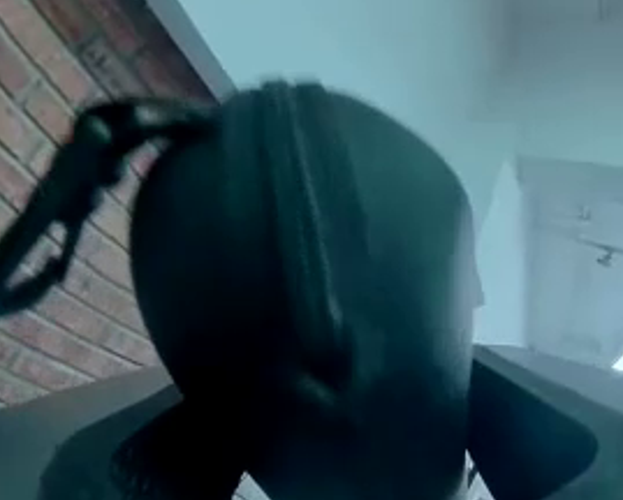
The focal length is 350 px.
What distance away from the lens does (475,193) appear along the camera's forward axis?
1.092 metres

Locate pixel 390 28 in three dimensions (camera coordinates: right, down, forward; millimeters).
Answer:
(202, -593, 798)

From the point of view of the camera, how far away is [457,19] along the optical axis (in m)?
1.048

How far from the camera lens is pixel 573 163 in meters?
1.052

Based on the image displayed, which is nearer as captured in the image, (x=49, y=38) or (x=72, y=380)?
(x=49, y=38)

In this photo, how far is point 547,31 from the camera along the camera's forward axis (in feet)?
4.695

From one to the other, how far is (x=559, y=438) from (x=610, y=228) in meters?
3.062

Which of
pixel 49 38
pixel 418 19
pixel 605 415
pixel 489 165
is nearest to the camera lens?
pixel 605 415

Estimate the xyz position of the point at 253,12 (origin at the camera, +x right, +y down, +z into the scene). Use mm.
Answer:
(-114, -410, 525)

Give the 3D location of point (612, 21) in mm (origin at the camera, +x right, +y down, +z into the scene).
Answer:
(1641, -1198, 1212)

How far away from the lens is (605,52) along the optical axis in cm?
116.4

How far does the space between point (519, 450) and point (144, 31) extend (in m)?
0.694

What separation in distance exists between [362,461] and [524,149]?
4.723 feet

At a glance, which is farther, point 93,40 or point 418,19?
point 418,19

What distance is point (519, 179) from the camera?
4.219 feet

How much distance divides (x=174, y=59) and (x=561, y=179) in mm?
1384

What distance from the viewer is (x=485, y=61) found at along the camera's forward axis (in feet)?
4.278

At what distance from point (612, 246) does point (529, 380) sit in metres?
3.234

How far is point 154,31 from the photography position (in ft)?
1.694

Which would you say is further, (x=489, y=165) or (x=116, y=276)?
(x=489, y=165)

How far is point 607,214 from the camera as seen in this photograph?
6.768 ft

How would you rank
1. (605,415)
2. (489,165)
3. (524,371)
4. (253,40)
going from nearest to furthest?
(605,415) < (524,371) < (253,40) < (489,165)

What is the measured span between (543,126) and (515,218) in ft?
1.363
